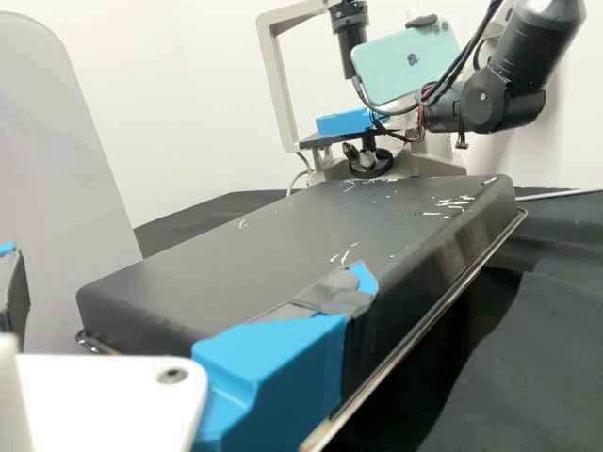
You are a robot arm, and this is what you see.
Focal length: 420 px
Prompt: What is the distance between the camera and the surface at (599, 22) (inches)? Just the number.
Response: 23.6

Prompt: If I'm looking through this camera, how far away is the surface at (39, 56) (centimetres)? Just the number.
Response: 36.2

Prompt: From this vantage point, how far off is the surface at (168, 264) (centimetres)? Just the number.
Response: 37.2

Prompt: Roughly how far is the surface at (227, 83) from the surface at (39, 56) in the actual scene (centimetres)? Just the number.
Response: 78.6

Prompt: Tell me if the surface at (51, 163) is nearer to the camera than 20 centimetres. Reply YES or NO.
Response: NO

